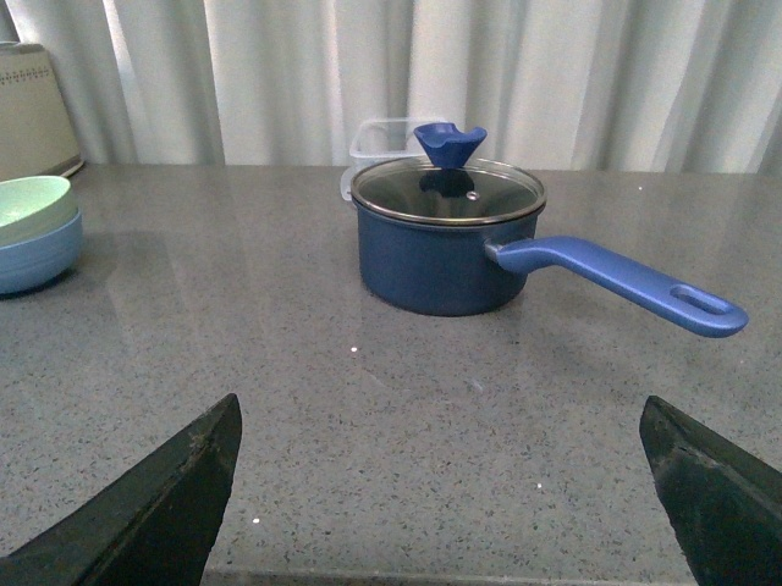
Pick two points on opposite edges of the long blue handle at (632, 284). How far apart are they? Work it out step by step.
Real size ≈ 15.7 cm
Endpoints: (508, 243), (747, 322)
Size in the image = √((747 − 508)² + (322 − 243)²) = 252 px
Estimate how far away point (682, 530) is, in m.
0.088
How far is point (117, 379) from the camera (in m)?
0.350
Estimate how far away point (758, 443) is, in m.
0.296
